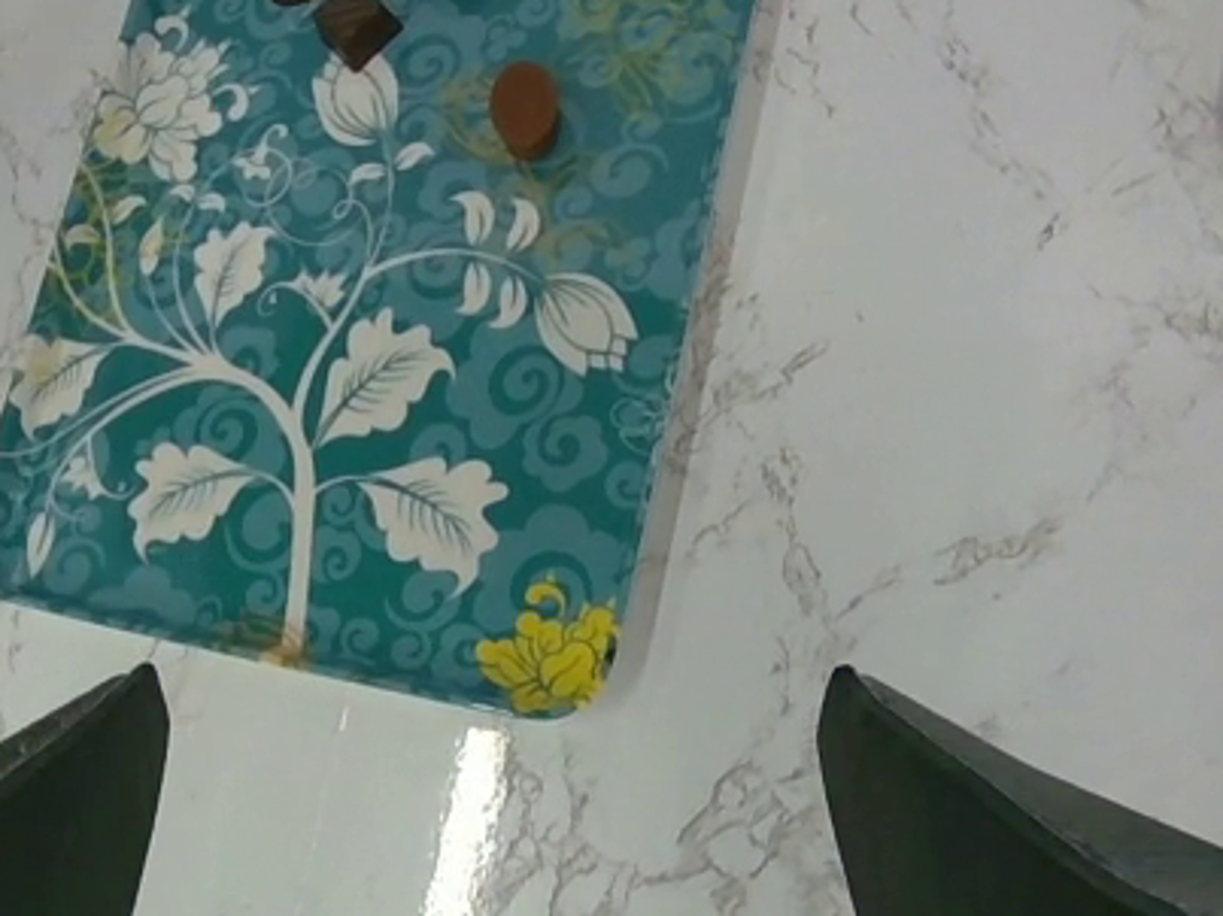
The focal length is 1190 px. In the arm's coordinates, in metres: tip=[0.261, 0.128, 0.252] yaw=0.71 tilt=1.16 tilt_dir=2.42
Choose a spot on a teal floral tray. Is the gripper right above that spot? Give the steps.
Teal floral tray: pixel (335, 414)
Where the gripper would land: (734, 803)
Offset right in the image: about -0.136 m
Offset up in the image: about 0.144 m
Image right, in the arm's axes = (cos(yaw), sin(yaw)) = (cos(0.71), sin(0.71)) = (0.758, 0.652)
Image up, in the arm's axes = (-sin(yaw), cos(yaw)) = (-0.652, 0.758)
Move = offset right * image right + offset up * image up = -0.136 * (0.758, 0.652) + 0.144 * (-0.652, 0.758) = (-0.197, 0.020) m
Goal = tip + move = (0.261, 0.128) + (-0.197, 0.020) = (0.064, 0.148) m
Distance to move = sqrt((-0.197)^2 + 0.020^2) = 0.198 m
Lined up (within 0.02 m)? 0.198 >= 0.02, so no
